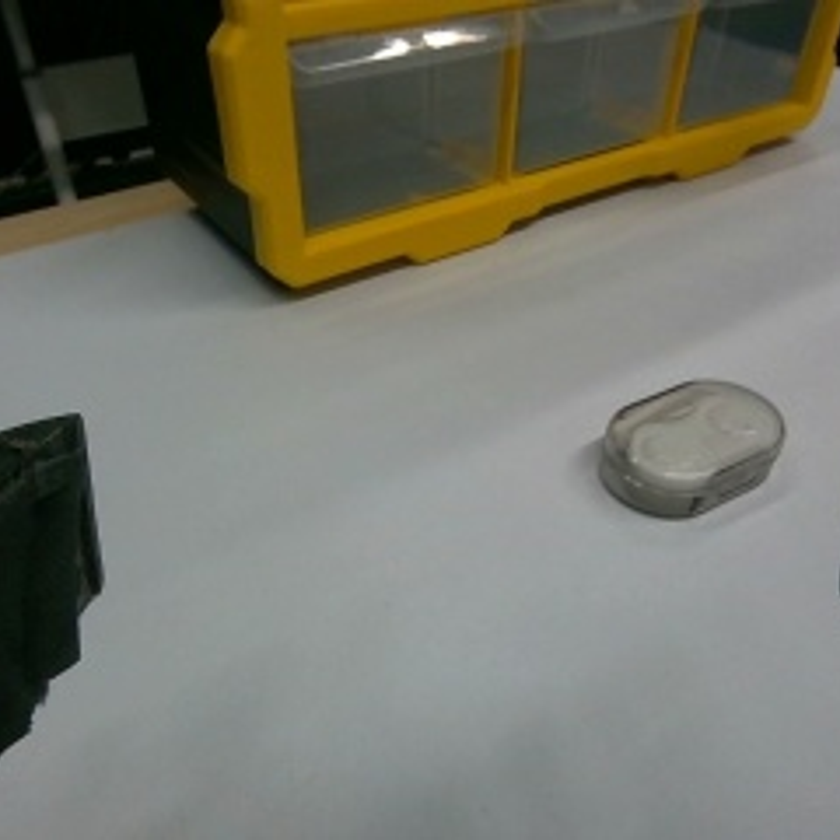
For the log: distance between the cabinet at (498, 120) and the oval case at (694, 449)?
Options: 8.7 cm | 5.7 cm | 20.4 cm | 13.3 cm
20.4 cm

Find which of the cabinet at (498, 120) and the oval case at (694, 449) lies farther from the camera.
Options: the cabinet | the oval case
the cabinet

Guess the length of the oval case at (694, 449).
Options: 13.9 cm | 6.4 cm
6.4 cm

